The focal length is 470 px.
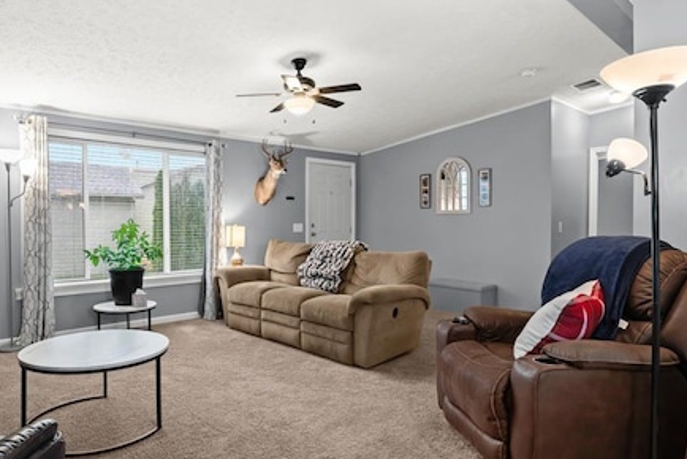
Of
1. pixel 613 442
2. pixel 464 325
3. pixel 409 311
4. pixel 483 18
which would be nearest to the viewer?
pixel 613 442

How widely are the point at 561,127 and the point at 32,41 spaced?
5.52 metres

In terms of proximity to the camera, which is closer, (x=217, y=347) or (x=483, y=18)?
(x=483, y=18)

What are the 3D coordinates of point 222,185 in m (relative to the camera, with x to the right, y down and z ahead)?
(-1.54, -0.55, 5.74)

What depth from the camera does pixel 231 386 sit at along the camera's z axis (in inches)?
126

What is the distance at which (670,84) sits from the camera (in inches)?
75.8

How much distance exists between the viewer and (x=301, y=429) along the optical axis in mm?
2578

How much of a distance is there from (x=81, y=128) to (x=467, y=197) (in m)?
4.80

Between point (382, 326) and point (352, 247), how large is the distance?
1.16 m

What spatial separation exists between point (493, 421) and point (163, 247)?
428cm

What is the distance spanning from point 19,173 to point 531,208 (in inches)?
221

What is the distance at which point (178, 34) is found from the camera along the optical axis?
3.11 m

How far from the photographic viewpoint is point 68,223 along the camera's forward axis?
179 inches

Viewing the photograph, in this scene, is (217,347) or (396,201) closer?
(217,347)

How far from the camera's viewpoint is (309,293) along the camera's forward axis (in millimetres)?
4328

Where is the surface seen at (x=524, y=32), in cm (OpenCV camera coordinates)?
(135, -150, 373)

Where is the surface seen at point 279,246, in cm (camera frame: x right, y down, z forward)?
(-79, 20, 555)

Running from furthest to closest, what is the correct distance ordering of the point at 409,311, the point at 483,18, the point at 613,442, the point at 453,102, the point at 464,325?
the point at 453,102, the point at 409,311, the point at 483,18, the point at 464,325, the point at 613,442

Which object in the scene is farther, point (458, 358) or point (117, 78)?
point (117, 78)

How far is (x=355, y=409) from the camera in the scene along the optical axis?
2.91 m

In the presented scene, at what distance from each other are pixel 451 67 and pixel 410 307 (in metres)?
2.18

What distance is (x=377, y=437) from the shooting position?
2.52 meters

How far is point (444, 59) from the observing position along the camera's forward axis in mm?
4119
